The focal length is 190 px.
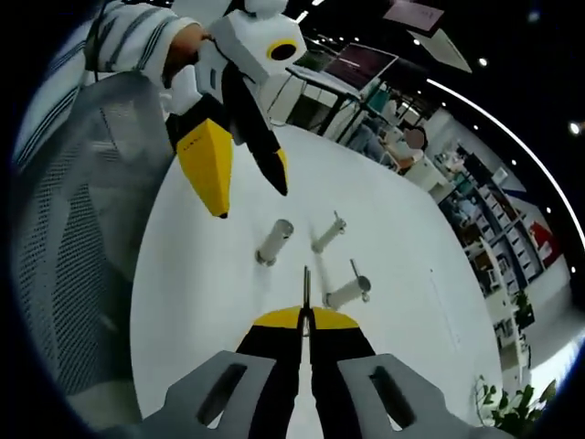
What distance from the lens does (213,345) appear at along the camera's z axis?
14.0 centimetres

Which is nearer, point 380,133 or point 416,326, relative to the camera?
point 416,326

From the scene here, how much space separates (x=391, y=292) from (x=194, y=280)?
30.1 cm

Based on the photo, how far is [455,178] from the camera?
3.131m

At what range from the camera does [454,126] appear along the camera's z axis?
3606mm

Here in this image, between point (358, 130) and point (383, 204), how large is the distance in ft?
6.085

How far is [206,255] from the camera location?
0.194 meters

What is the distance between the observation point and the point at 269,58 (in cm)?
11.6

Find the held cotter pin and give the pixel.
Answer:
(307,284)

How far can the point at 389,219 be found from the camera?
0.462 metres

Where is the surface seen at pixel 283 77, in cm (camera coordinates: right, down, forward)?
(-16.7, -133.3, 140.2)

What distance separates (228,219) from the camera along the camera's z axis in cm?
23.7

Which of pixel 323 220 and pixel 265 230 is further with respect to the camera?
pixel 323 220

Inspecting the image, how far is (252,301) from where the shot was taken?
18.8cm

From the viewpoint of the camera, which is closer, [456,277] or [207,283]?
[207,283]

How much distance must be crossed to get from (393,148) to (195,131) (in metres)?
2.322

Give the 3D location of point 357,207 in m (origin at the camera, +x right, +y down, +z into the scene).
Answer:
(0.123, -0.035, 0.413)

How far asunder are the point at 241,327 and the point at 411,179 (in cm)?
372.7
